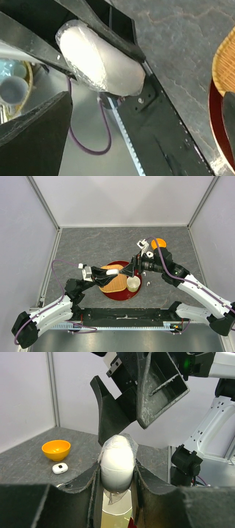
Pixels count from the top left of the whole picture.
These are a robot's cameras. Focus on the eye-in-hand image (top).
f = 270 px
**What's the physical length of the case at (x=103, y=64)? Answer in centimeters. Just the number.**
7.2

**distance camera the case at (x=103, y=64)
Answer in centimeters. Just the number.**
16.5

